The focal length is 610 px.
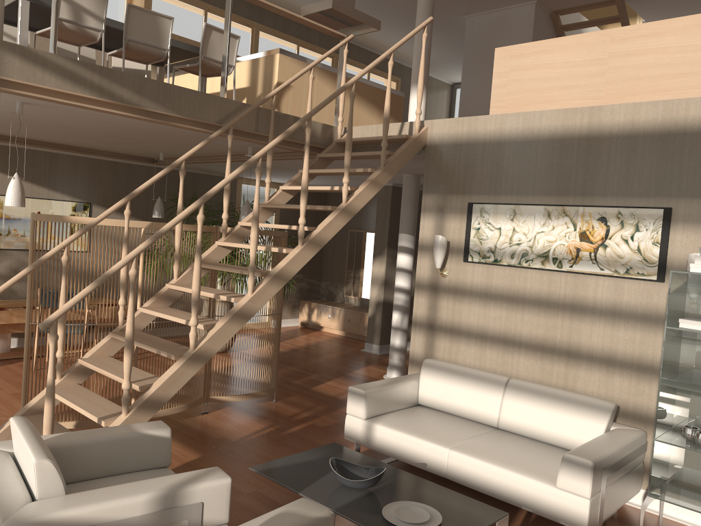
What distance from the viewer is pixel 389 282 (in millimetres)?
8587

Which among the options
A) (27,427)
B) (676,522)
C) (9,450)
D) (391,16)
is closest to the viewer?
(27,427)

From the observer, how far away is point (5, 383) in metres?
5.78

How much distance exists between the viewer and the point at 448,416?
4.40 meters

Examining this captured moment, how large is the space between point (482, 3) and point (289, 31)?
3.10 meters

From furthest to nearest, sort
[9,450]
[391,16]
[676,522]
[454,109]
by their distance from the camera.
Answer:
1. [454,109]
2. [391,16]
3. [676,522]
4. [9,450]

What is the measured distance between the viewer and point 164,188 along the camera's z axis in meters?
8.48

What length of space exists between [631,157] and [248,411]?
12.3 ft

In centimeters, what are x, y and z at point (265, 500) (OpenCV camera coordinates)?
(-52, 145, 372)

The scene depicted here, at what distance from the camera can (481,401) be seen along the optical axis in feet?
14.2

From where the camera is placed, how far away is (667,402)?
3.55 m

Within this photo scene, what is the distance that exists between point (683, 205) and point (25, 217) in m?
6.83

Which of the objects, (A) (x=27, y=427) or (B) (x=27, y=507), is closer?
(B) (x=27, y=507)

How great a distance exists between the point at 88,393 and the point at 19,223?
409 centimetres

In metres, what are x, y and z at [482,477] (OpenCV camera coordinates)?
(0.78, 1.27, 3.61)

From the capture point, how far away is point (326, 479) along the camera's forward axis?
11.0 feet

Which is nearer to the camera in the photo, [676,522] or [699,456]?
[699,456]

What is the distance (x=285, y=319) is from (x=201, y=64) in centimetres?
544

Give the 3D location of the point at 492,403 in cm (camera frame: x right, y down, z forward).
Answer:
(100, 98, 427)

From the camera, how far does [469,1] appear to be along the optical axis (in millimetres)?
8701

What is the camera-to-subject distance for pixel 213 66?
578 centimetres

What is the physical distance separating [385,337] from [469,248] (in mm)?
3891

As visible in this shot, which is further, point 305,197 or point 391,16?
point 391,16
